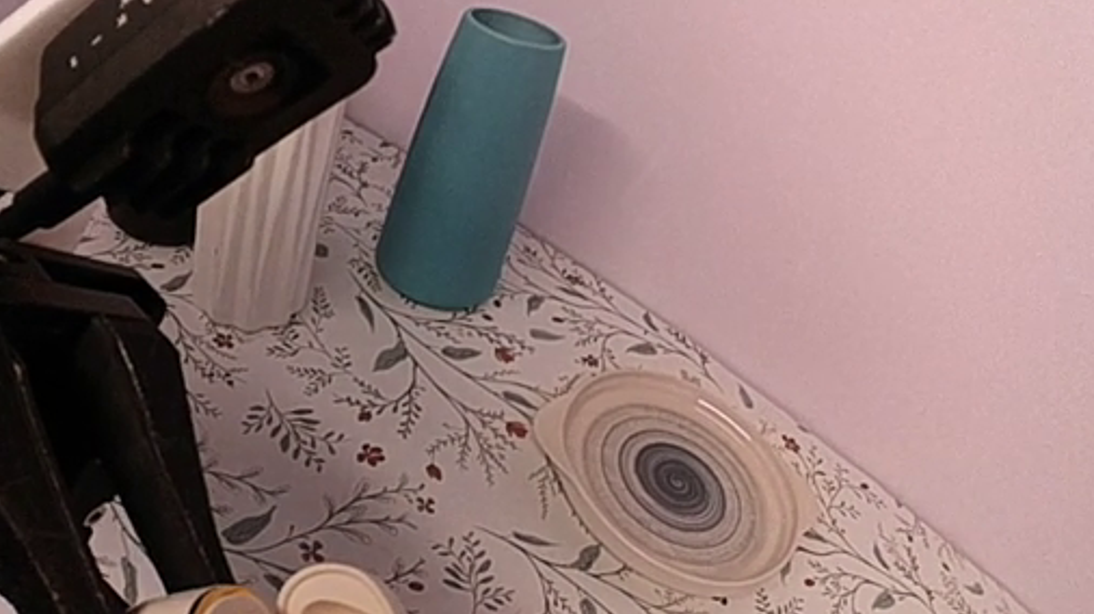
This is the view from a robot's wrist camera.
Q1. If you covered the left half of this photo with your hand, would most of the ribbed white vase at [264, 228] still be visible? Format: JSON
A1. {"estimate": "no"}

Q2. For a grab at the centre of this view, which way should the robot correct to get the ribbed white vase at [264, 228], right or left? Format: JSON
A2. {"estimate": "left"}

